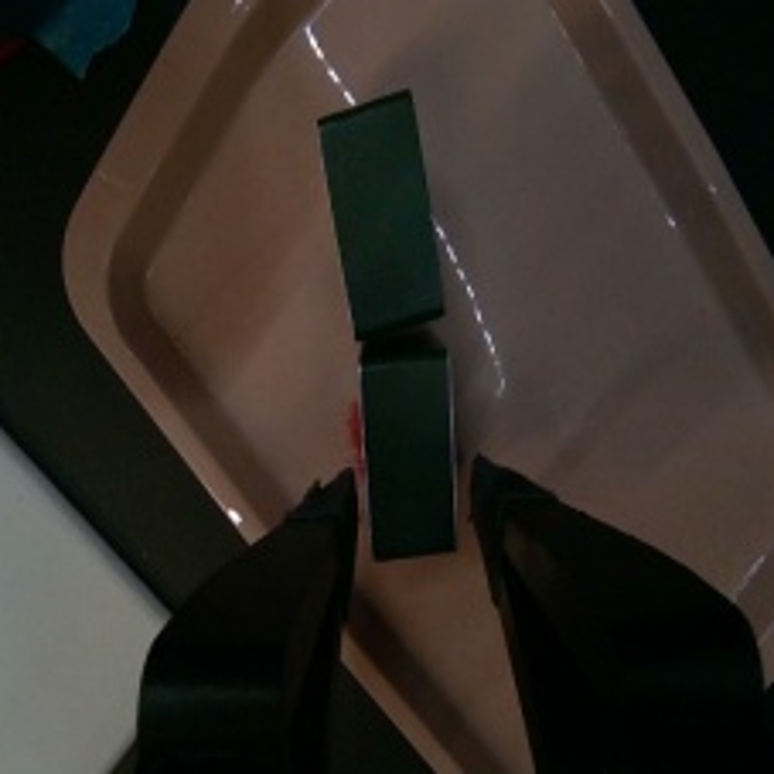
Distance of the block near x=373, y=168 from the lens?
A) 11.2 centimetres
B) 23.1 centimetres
A
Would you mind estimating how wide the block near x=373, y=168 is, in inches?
0.8 inches
